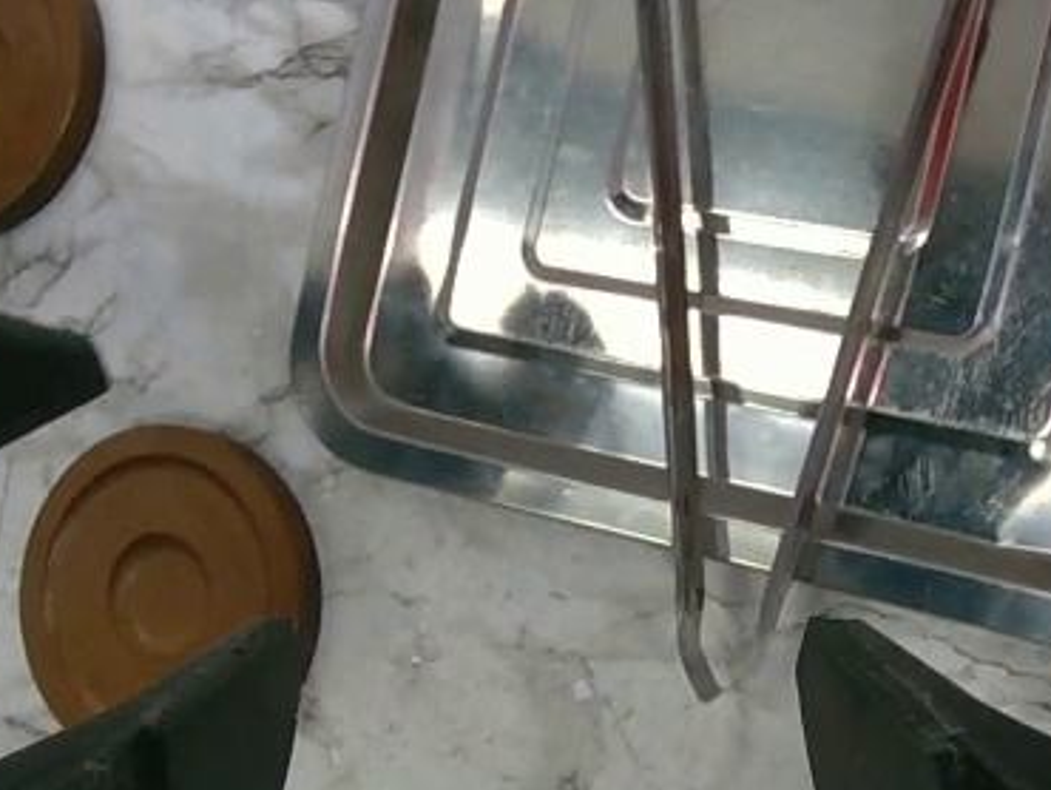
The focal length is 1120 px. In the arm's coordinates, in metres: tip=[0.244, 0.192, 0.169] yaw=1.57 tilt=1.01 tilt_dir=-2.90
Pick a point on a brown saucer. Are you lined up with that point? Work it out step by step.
Brown saucer: pixel (169, 541)
Where the gripper would land if lowered straight down: (772, 616)
Error right in the picture ≈ -0.190 m
Error up in the picture ≈ 0.025 m
Picture right, in the arm's axes = (cos(yaw), sin(yaw)) = (cos(1.57), sin(1.57)) = (0.001, 1.000)
Picture up, in the arm's axes = (-sin(yaw), cos(yaw)) = (-1.000, 0.001)
Move = error right × picture right + error up × picture up = -0.190 × (0.001, 1.000) + 0.025 × (-1.000, 0.001) = (-0.025, -0.190) m
New position = tip + move = (0.244, 0.192) + (-0.025, -0.190) = (0.219, 0.002) m
Length of the move = √((-0.025)² + (-0.190)²) = 0.192 m
Lined up (within 0.02 m)? 0.192 ≥ 0.02, so no
